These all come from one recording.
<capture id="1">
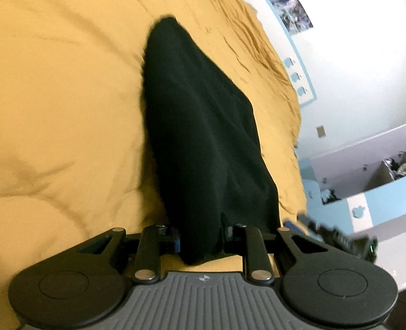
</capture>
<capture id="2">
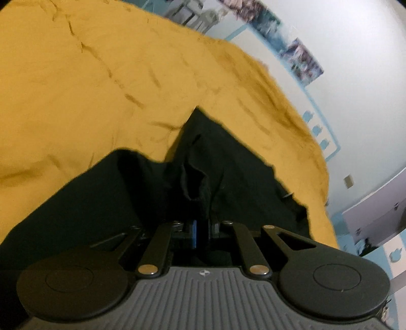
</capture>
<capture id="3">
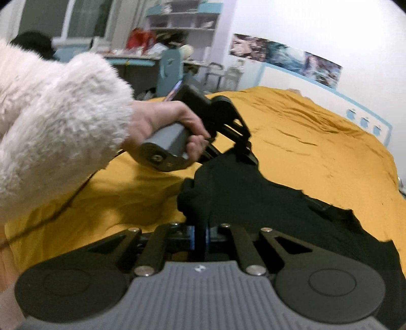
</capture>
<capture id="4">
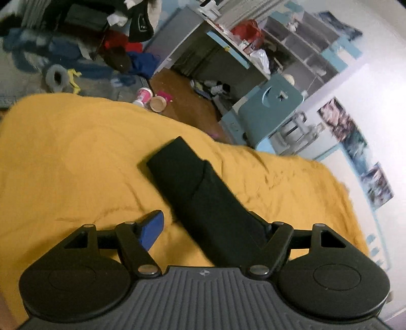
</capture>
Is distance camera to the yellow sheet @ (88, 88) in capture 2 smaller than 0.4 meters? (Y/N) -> Y.
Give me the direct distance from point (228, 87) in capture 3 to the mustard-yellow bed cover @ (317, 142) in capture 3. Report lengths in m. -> Between point (228, 87) in capture 3 and the mustard-yellow bed cover @ (317, 142) in capture 3, the distance is 1.40 meters.
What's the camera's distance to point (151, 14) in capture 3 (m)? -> From the lens, point (151, 14) in capture 3 is about 2.20 meters away.
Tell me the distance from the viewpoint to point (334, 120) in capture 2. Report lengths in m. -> Point (334, 120) in capture 2 has a depth from the camera of 1.72 meters.
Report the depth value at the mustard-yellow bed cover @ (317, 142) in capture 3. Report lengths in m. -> The distance between the lens and the mustard-yellow bed cover @ (317, 142) in capture 3 is 1.01 meters.
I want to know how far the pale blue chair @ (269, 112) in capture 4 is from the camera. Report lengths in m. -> In camera coordinates, the pale blue chair @ (269, 112) in capture 4 has a depth of 1.16 meters.
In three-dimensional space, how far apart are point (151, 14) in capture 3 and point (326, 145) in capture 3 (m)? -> Going straight from point (151, 14) in capture 3 to point (326, 145) in capture 3 covers 3.08 meters.
